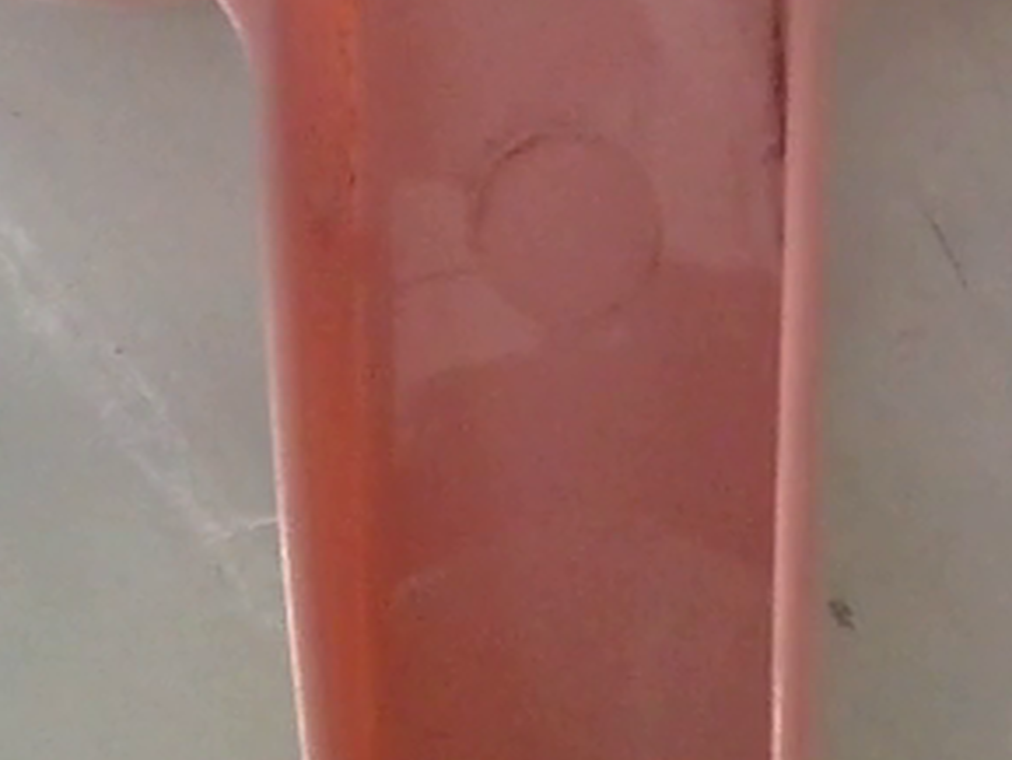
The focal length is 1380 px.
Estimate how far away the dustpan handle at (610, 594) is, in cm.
6.8
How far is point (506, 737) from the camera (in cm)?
7.3
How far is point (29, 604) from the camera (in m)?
0.11
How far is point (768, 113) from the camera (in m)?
0.07
